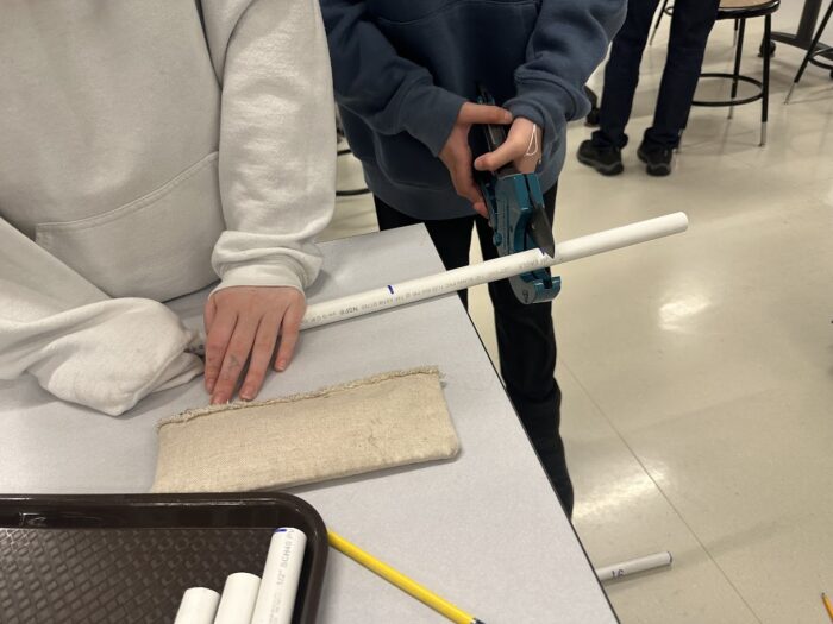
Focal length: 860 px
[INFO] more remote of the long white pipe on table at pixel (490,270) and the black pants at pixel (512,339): The black pants
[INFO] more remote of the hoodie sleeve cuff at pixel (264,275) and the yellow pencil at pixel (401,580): The hoodie sleeve cuff
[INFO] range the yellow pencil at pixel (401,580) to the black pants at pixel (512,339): 54 centimetres
